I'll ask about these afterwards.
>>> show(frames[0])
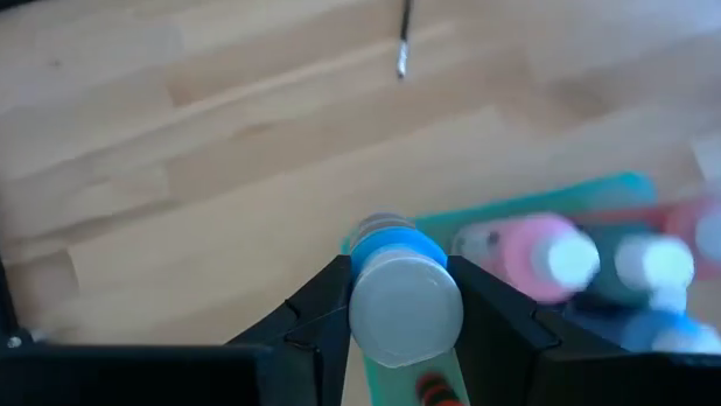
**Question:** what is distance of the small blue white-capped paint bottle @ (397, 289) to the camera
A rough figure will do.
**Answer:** 9 cm

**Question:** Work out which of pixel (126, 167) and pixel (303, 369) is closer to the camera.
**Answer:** pixel (303, 369)

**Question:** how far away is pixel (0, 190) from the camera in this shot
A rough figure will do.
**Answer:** 35 cm

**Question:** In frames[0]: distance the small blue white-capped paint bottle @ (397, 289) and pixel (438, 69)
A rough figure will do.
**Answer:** 33 cm

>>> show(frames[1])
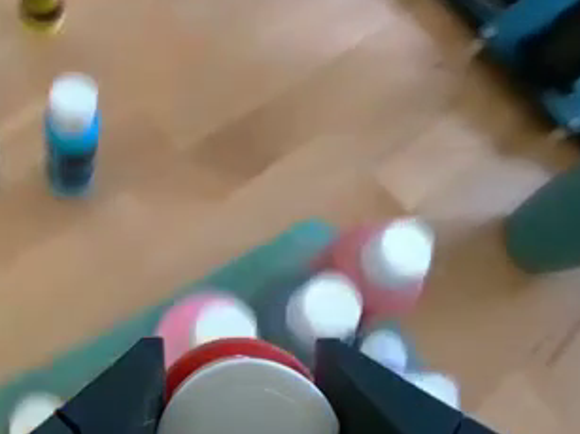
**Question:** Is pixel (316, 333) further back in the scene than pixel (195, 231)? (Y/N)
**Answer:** N

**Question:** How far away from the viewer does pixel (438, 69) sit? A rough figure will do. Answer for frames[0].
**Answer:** 37 cm

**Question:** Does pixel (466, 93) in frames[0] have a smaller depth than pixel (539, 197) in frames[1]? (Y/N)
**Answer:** Y

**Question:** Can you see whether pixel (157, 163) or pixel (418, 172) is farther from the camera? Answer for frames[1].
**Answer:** pixel (418, 172)

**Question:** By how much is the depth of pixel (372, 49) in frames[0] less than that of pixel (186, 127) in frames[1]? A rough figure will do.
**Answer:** 10 cm

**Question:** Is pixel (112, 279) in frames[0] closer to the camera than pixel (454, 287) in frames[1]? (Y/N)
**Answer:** Y

